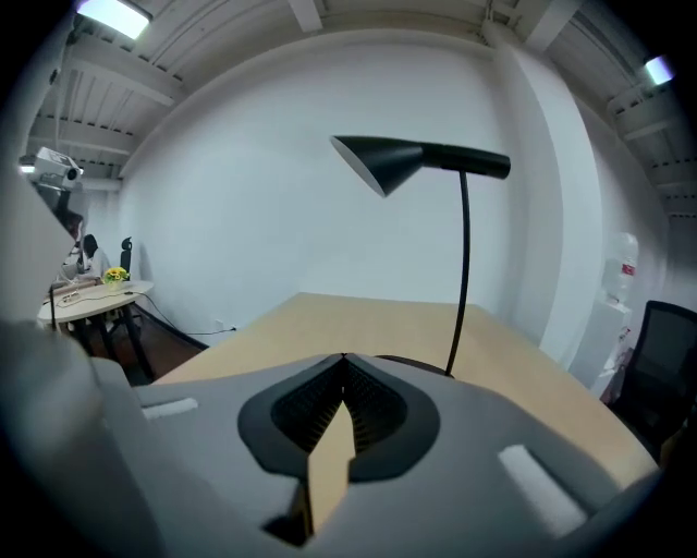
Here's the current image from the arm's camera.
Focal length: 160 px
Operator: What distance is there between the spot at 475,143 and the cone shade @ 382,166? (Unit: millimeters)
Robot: 850mm
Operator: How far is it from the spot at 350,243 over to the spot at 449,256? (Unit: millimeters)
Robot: 476mm
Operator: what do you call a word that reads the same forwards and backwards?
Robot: a palindrome
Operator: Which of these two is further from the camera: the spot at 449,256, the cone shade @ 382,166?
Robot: the spot at 449,256
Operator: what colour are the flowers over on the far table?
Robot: yellow
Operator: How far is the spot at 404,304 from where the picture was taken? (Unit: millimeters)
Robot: 729mm
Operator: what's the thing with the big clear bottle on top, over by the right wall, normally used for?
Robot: it's a water dispenser, used for pouring drinking water.
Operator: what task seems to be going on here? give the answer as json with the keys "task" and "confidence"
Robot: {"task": "a gripper is over a table with a desk lamp, possibly about to reach for or adjust it", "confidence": "low"}
